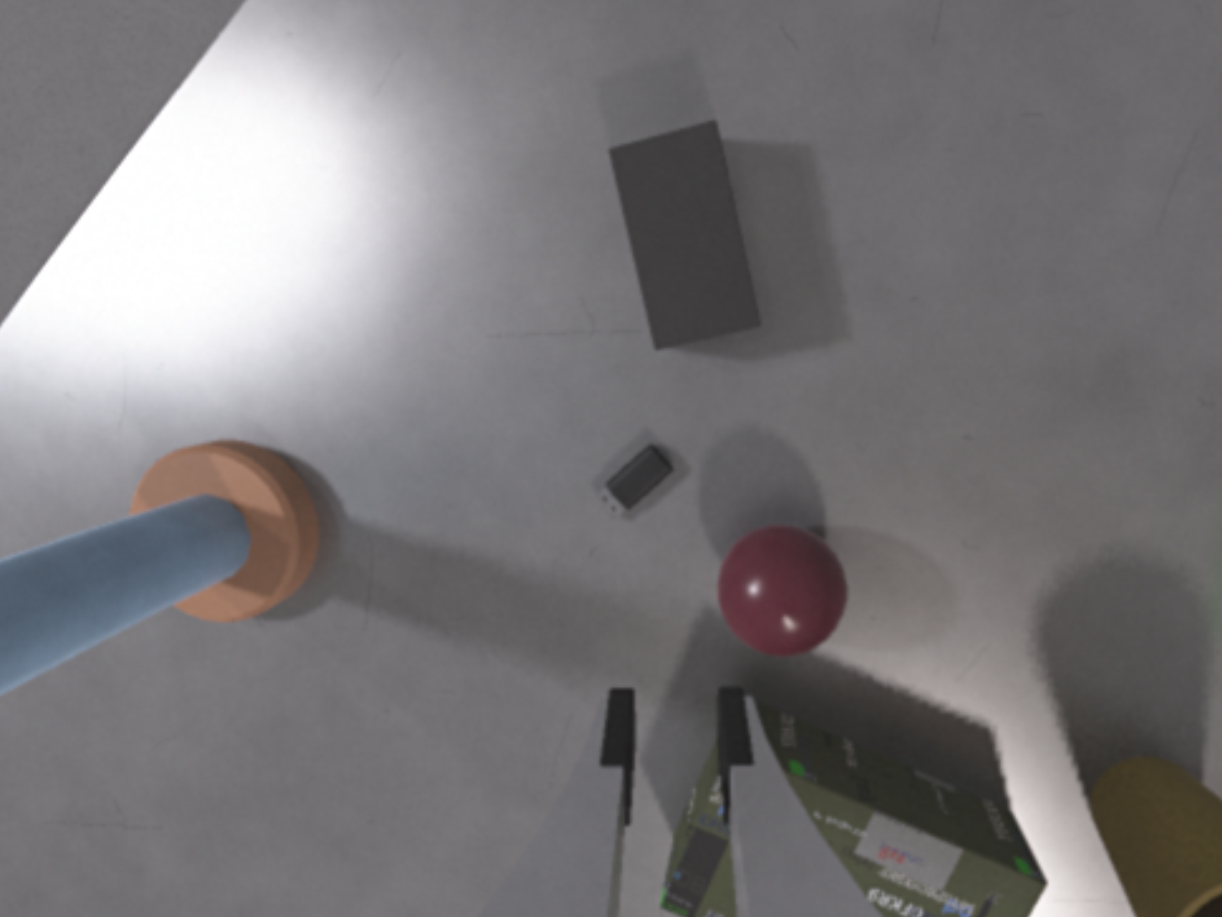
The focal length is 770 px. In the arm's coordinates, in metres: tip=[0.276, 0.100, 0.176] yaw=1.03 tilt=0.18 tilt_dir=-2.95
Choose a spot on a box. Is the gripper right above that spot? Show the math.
Box: pixel (890, 842)
Spot straight below the gripper: (729, 486)
Error right in the image ≈ 0.071 m
Error up in the image ≈ -0.142 m
Image right, in the arm's axes = (cos(yaw), sin(yaw)) = (cos(1.03), sin(1.03)) = (0.515, 0.857)
Image up, in the arm's axes = (-sin(yaw), cos(yaw)) = (-0.857, 0.515)
Move = error right · image right + error up · image up = 0.071 · (0.515, 0.857) + (-0.142) · (-0.857, 0.515) = (0.158, -0.012) m
Goal = tip + move = (0.276, 0.100) + (0.158, -0.012) = (0.434, 0.088) m
Distance to move = √(0.158² + (-0.012)²) = 0.158 m
Lined up (within 0.02 m)? 0.158 ≥ 0.02, so no
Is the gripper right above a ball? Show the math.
Ball: pixel (782, 590)
Spot straight below the gripper: (729, 486)
Error right in the image ≈ 0.024 m
Error up in the image ≈ -0.030 m
Image right, in the arm's axes = (cos(yaw), sin(yaw)) = (cos(1.03), sin(1.03)) = (0.515, 0.857)
Image up, in the arm's axes = (-sin(yaw), cos(yaw)) = (-0.857, 0.515)
Move = error right · image right + error up · image up = 0.024 · (0.515, 0.857) + (-0.030) · (-0.857, 0.515) = (0.038, 0.005) m
Goal = tip + move = (0.276, 0.100) + (0.038, 0.005) = (0.314, 0.105) m
Distance to move = √(0.038² + 0.005²) = 0.038 m
Lined up (within 0.02 m)? 0.038 ≥ 0.02, so no
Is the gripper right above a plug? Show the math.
Plug: pixel (633, 482)
Spot straight below the gripper: (729, 486)
Error right in the image ≈ -0.044 m
Error up in the image ≈ 0.004 m
Image right, in the arm's axes = (cos(yaw), sin(yaw)) = (cos(1.03), sin(1.03)) = (0.515, 0.857)
Image up, in the arm's axes = (-sin(yaw), cos(yaw)) = (-0.857, 0.515)
Move = error right · image right + error up · image up = -0.044 · (0.515, 0.857) + 0.004 · (-0.857, 0.515) = (-0.026, -0.036) m
Goal = tip + move = (0.276, 0.100) + (-0.026, -0.036) = (0.250, 0.064) m
Distance to move = √((-0.026)² + (-0.036)²) = 0.044 m
Lined up (within 0.02 m)? 0.044 ≥ 0.02, so no
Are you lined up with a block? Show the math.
Block: pixel (684, 235)
Spot straight below the gripper: (729, 486)
Error right in the image ≈ -0.018 m
Error up in the image ≈ 0.113 m
Image right, in the arm's axes = (cos(yaw), sin(yaw)) = (cos(1.03), sin(1.03)) = (0.515, 0.857)
Image up, in the arm's axes = (-sin(yaw), cos(yaw)) = (-0.857, 0.515)
Move = error right · image right + error up · image up = -0.018 · (0.515, 0.857) + 0.113 · (-0.857, 0.515) = (-0.106, 0.043) m
Goal = tip + move = (0.276, 0.100) + (-0.106, 0.043) = (0.170, 0.143) m
Distance to move = √((-0.106)² + 0.043²) = 0.114 m
Lined up (within 0.02 m)? 0.114 ≥ 0.02, so no
